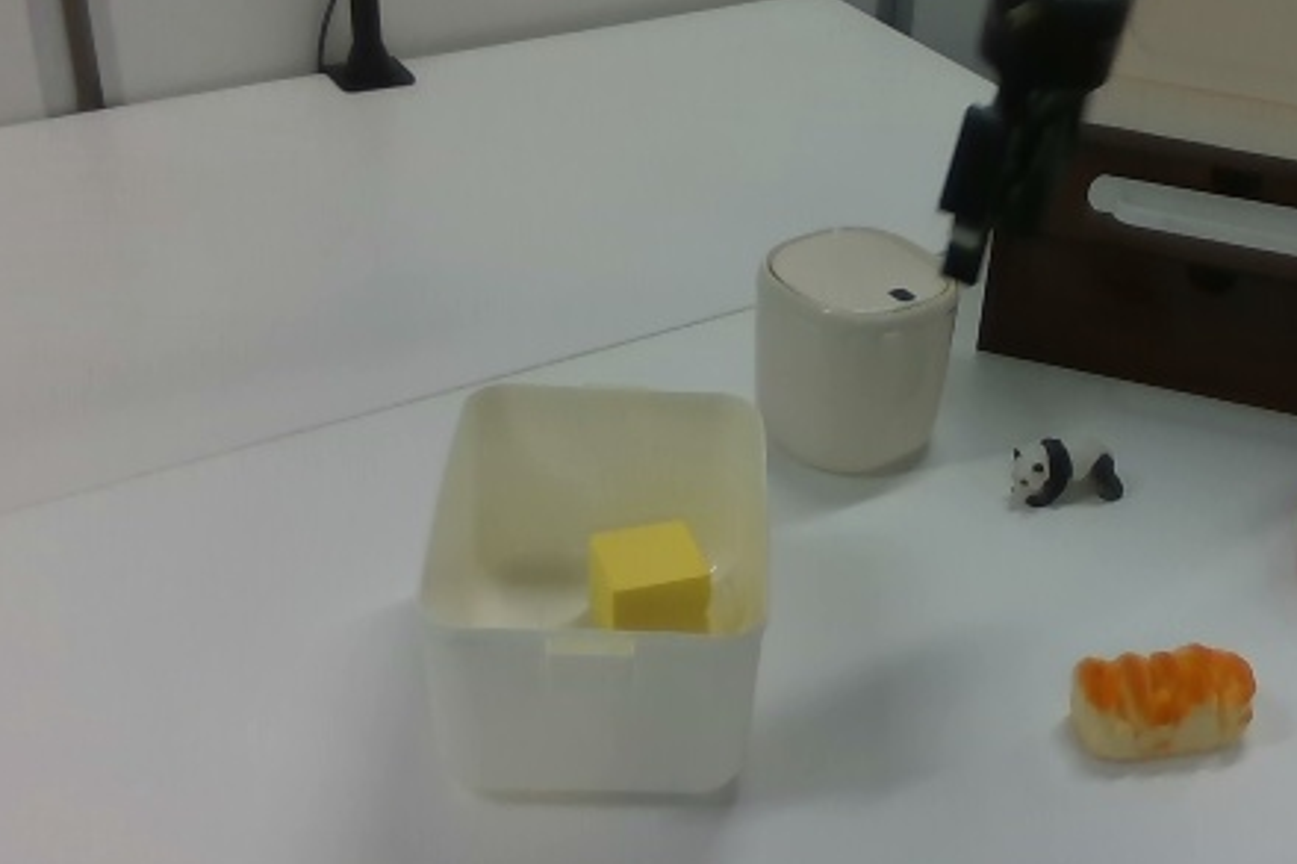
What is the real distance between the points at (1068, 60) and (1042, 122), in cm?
4.4
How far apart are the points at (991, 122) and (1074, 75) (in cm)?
5.3
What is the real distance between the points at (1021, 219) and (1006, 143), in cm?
13.7
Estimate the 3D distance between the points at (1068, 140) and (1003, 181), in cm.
7.2
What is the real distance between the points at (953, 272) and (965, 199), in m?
0.06
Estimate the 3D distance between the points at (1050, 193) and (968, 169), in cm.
12.4
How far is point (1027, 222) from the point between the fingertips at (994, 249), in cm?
4.3
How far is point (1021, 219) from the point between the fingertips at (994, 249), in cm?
4.3
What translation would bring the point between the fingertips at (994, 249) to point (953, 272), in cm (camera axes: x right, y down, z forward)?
-2.6, 1.7, -3.9
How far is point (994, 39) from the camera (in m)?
0.95
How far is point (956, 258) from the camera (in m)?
0.98
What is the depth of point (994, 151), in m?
0.93
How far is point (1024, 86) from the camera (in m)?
0.94
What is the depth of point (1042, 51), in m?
0.93
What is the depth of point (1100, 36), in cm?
93.5
